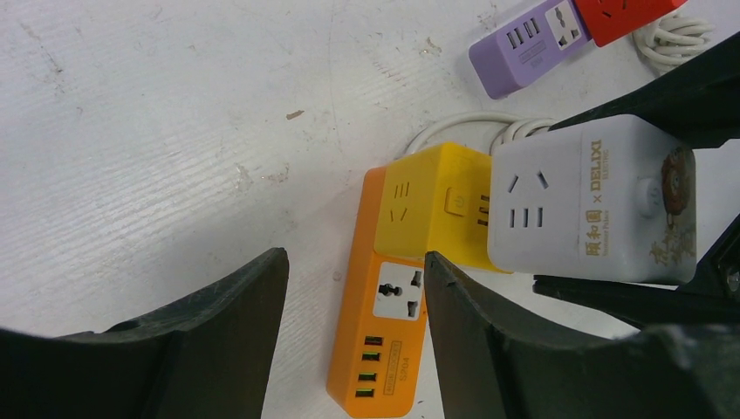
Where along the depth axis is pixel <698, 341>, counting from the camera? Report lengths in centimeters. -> 3.3
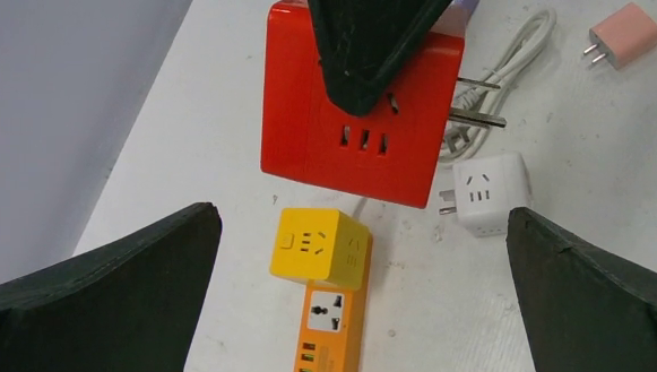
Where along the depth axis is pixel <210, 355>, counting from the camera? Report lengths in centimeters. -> 53.5
